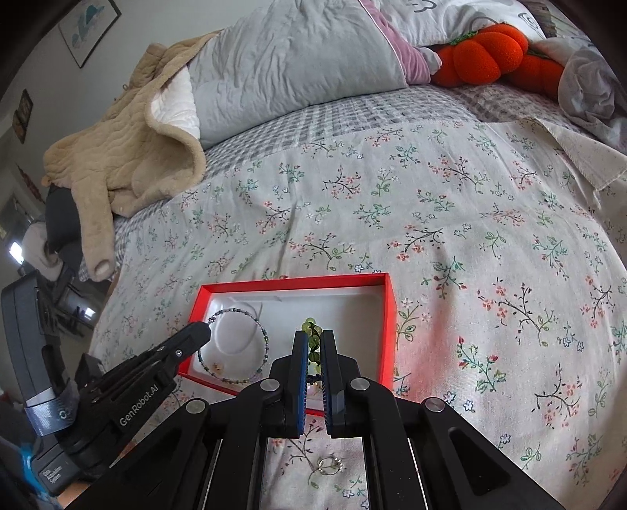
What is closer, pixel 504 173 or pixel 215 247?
pixel 504 173

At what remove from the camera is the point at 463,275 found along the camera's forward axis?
0.597ft

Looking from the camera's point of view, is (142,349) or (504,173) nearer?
(504,173)

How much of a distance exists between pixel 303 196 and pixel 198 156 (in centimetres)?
27.1

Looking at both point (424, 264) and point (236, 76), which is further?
point (236, 76)

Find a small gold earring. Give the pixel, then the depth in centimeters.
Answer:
(216, 367), 19.1 centimeters

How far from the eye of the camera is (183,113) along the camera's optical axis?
457 millimetres

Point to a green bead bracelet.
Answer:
[312, 326]

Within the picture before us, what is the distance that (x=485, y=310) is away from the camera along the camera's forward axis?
0.532ft

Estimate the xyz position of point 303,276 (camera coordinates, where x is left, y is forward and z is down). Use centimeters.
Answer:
(1.1, 24.6, 0.0)

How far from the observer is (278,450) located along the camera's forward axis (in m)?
0.16

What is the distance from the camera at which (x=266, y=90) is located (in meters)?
0.47

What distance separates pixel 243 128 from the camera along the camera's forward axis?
570mm

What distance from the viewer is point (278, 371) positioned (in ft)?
0.29

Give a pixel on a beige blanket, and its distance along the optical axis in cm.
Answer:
(129, 157), 63.4 cm

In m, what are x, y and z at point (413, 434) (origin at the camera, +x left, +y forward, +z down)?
(-0.032, 0.061, 0.050)

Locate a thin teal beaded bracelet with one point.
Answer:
[265,337]

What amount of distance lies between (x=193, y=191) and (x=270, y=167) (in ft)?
0.56

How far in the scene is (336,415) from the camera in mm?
65

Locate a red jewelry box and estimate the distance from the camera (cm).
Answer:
(388, 314), 14.0 cm

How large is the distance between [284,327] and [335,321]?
0.141 feet

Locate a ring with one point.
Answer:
(330, 466)

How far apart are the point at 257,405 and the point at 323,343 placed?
4.8cm
